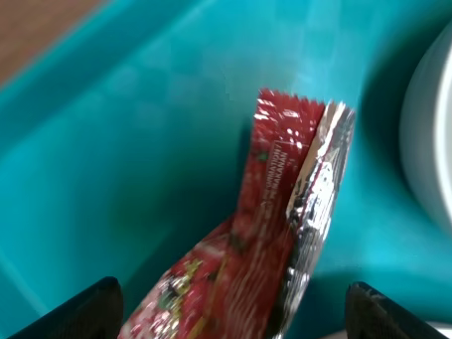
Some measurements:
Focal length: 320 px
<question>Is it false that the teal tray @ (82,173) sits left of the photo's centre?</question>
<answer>No</answer>
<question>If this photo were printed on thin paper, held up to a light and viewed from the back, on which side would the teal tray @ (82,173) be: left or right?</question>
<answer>Right</answer>
